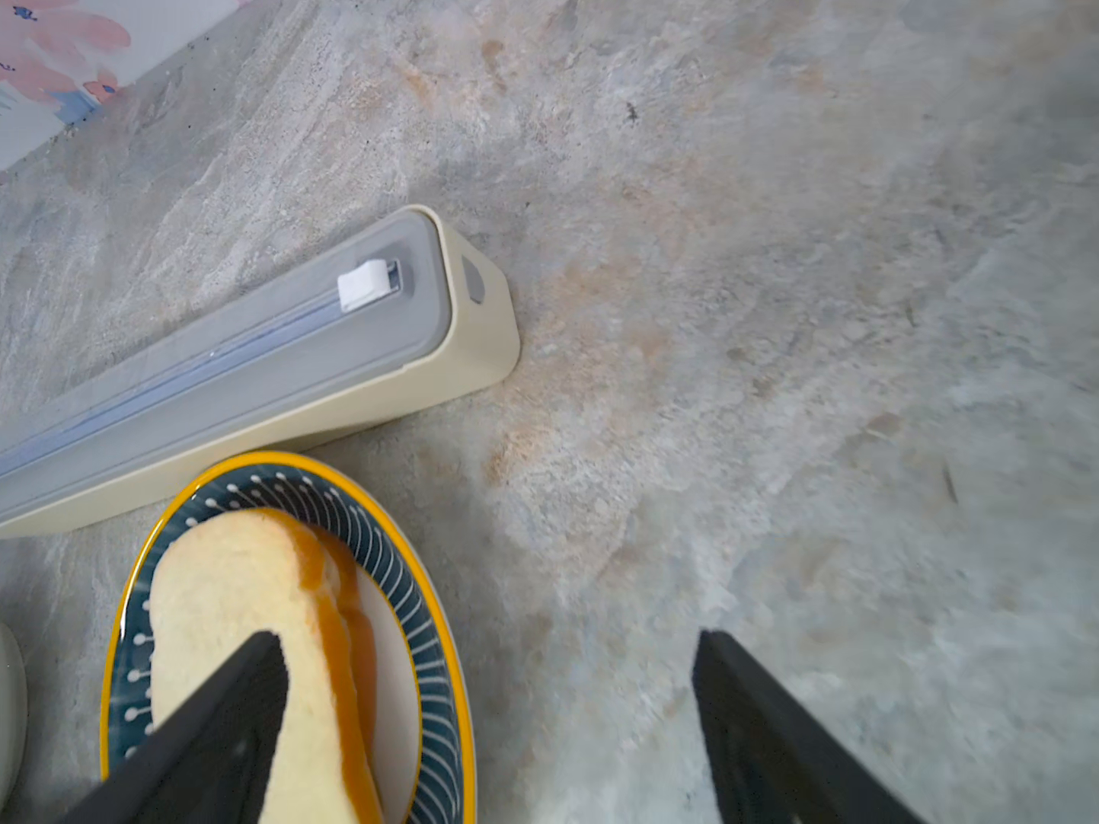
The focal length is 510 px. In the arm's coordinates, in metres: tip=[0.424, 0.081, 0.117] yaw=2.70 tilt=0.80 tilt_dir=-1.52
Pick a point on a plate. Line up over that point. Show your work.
Plate: pixel (421, 723)
Going straight down, the gripper lands at: (628, 577)
Error right in the picture ≈ -0.078 m
Error up in the picture ≈ -0.053 m
Picture right, in the arm's axes = (cos(yaw), sin(yaw)) = (cos(2.70), sin(2.70)) = (-0.904, 0.427)
Picture up, in the arm's axes = (-sin(yaw), cos(yaw)) = (-0.427, -0.904)
Move = error right · picture right + error up · picture up = -0.078 · (-0.904, 0.427) + (-0.053) · (-0.427, -0.904) = (0.093, 0.015) m
Goal = tip + move = (0.424, 0.081) + (0.093, 0.015) = (0.517, 0.096) m
Distance to move = √(0.093² + 0.015²) = 0.094 m
Lined up before the move (within 0.02 m)? 0.094 ≥ 0.02, so no
